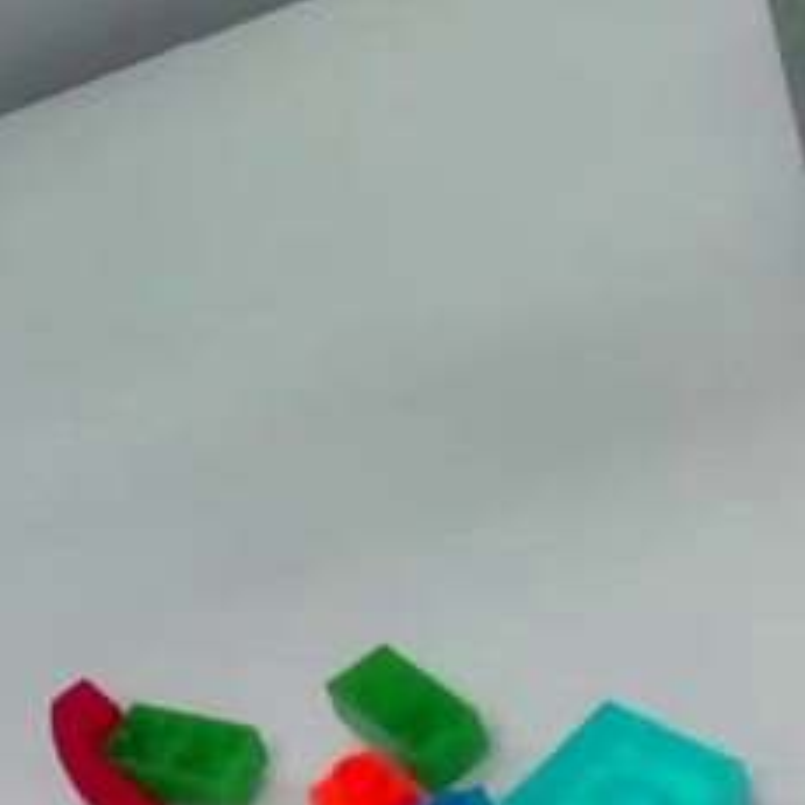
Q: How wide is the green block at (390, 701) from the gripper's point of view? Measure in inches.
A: 0.7 inches or so.
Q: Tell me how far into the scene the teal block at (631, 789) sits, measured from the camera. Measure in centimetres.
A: Looks like 38.3 centimetres.
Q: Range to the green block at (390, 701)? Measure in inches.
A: Maybe 16.5 inches.
